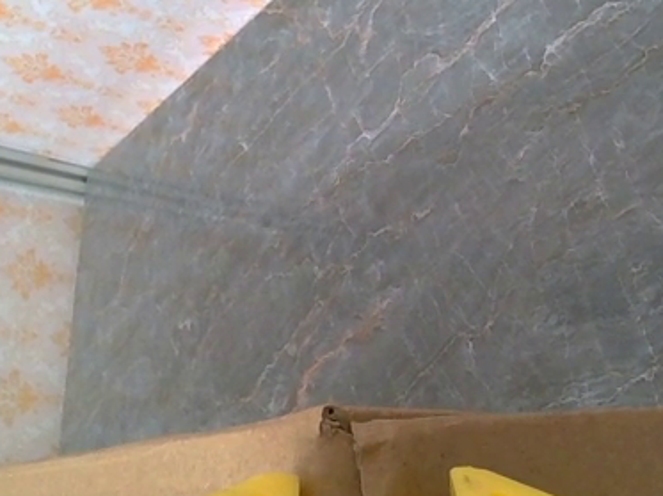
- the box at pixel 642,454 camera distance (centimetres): 11.6
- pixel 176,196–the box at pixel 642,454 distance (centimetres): 50.8
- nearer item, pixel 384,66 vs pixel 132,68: pixel 384,66
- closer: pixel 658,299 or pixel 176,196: pixel 658,299
